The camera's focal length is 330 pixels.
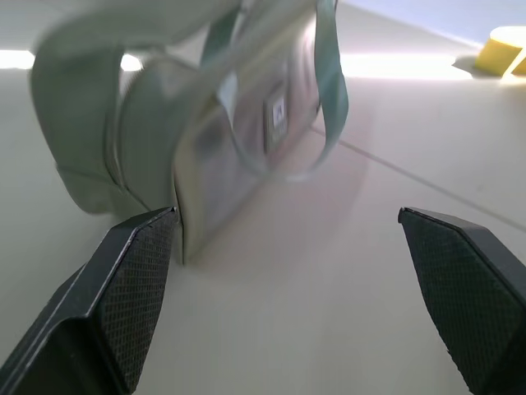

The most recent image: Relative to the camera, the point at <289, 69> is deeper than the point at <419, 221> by 14 centimetres.
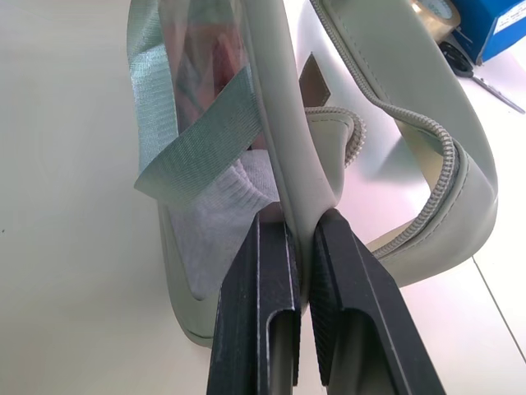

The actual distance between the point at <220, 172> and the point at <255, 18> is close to 6 centimetres.
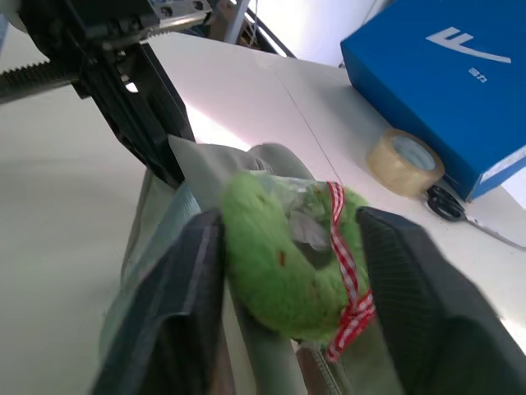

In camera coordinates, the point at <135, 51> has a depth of 16 centimetres.
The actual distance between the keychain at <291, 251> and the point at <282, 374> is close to 3 centimetres.
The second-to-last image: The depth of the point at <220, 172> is 12 centimetres.
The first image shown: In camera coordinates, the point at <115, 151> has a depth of 17 centimetres.
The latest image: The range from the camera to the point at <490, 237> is 48 centimetres.
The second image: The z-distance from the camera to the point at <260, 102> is 8 centimetres.
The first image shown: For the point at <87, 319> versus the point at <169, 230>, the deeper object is the point at <169, 230>.
